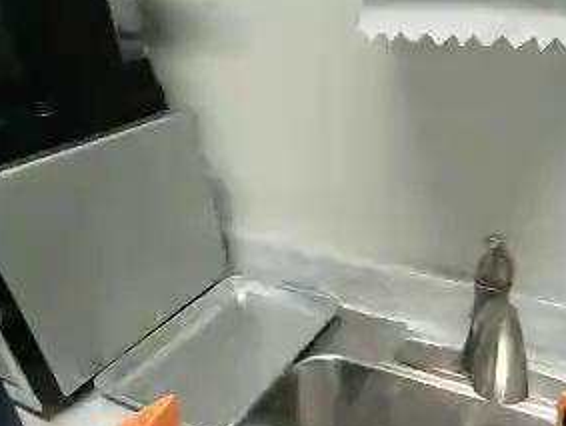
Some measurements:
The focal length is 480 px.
What is the depth value of the spot at pixel (27,307)? Answer in a sentence.

In camera coordinates, the spot at pixel (27,307) has a depth of 590 mm.

I need to know: is the spot at pixel (533,205) over 300 mm from the camera? Answer yes or no.

yes

Which is the closer of the two, the spot at pixel (457,163) or the spot at pixel (223,291)? Answer in a sentence.

Of the two, the spot at pixel (457,163) and the spot at pixel (223,291), the one nearest the camera is the spot at pixel (457,163).

Compared with the spot at pixel (295,225), is the spot at pixel (409,221) closer to the camera? Answer yes or no.

yes

Can you measure the spot at pixel (457,163) to the spot at pixel (533,205)? Answer in a sentence.

The straight-line distance between the spot at pixel (457,163) and the spot at pixel (533,205) is 118 mm.

Give me the range from the camera to the spot at pixel (289,265). Answer in a sentence.

The picture puts the spot at pixel (289,265) at a depth of 853 mm.

how far apart the spot at pixel (223,291) and the spot at pixel (27,307)
Answer in a sentence.

As the crow flies, the spot at pixel (223,291) to the spot at pixel (27,307) is 338 mm.

